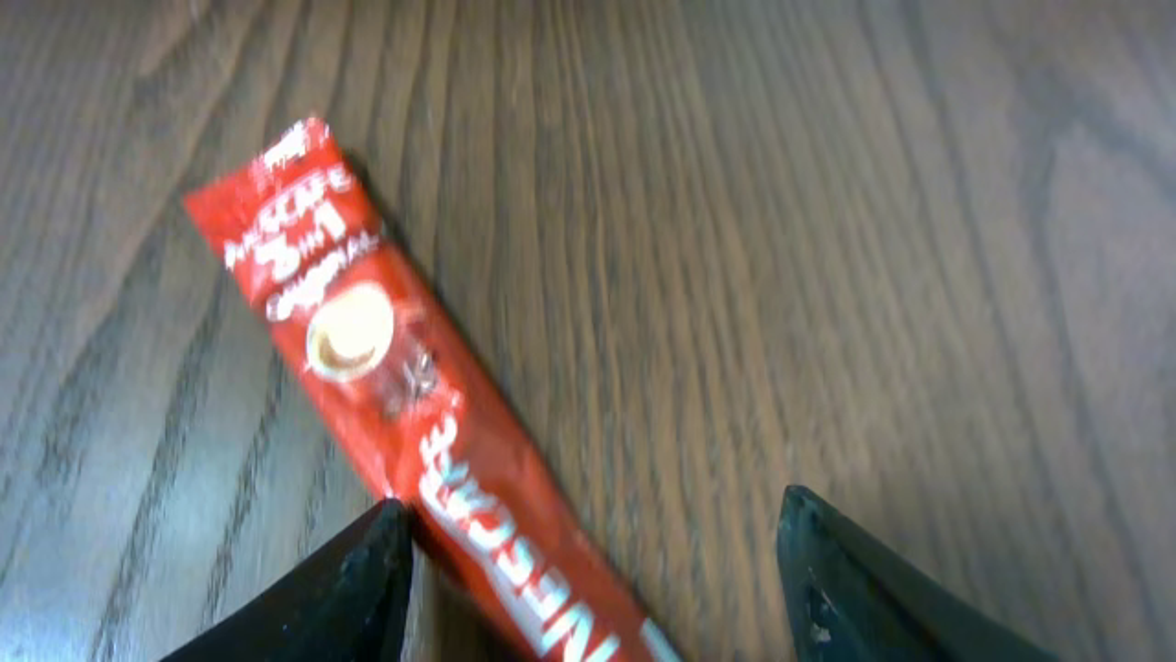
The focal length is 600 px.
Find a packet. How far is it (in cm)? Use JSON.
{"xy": [443, 453], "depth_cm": 10.3}
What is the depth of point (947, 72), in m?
0.179
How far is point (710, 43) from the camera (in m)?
0.172
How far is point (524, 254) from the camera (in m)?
0.135
